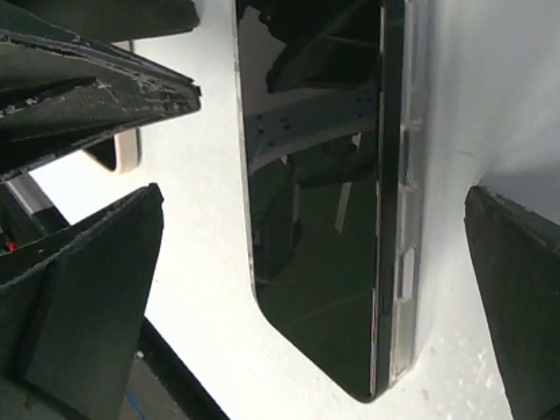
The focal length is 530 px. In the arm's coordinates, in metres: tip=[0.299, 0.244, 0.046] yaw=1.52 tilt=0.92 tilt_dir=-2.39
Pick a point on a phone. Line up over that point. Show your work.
Phone: pixel (313, 201)
Going straight down, the gripper lands at: (347, 182)
Gap right in the picture ~ -0.014 m
Gap up in the picture ~ -0.011 m
Picture right, in the arm's axes = (cos(yaw), sin(yaw)) = (cos(1.52), sin(1.52)) = (0.051, 0.999)
Picture up, in the arm's axes = (-sin(yaw), cos(yaw)) = (-0.999, 0.051)
Move = gap right * picture right + gap up * picture up = -0.014 * (0.051, 0.999) + (-0.011) * (-0.999, 0.051) = (0.010, -0.015) m
New position = tip + move = (0.299, 0.244) + (0.010, -0.015) = (0.309, 0.229) m
Distance to move = sqrt(0.010**2 + (-0.015)**2) = 0.018 m
Lined up already (within 0.02 m)? 0.018 < 0.02, so yes
